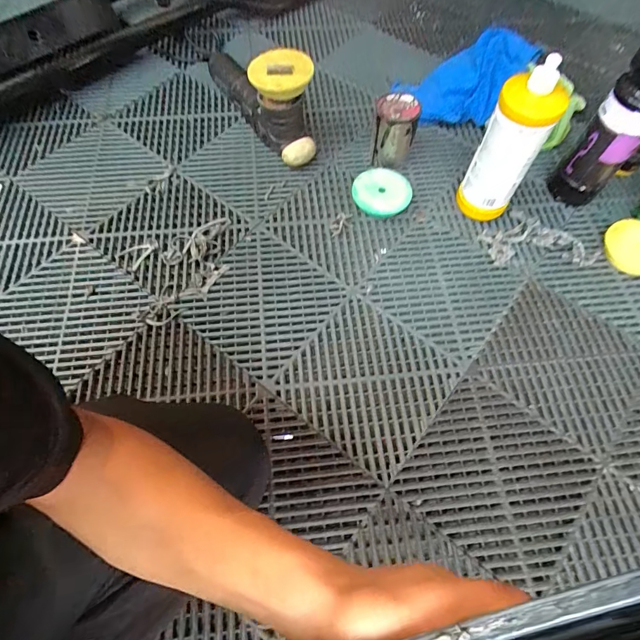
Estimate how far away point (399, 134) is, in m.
0.681
